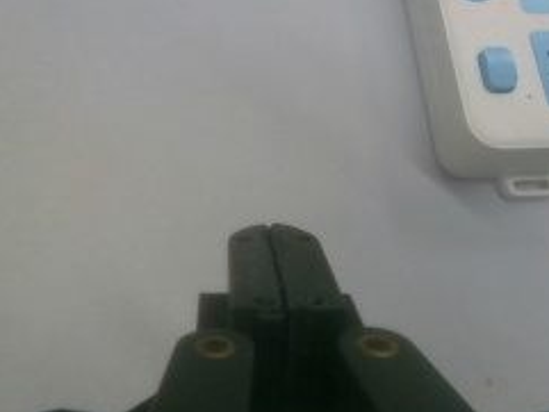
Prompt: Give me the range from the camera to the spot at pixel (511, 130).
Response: 18.7 centimeters.

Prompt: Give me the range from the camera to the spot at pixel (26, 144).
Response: 19.5 centimeters.

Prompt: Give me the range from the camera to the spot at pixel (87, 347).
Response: 16.9 centimeters.

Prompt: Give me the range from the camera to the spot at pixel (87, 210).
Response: 18.8 centimeters.

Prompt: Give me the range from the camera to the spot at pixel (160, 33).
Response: 22.1 centimeters.

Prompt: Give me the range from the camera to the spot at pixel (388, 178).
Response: 20.6 centimeters.

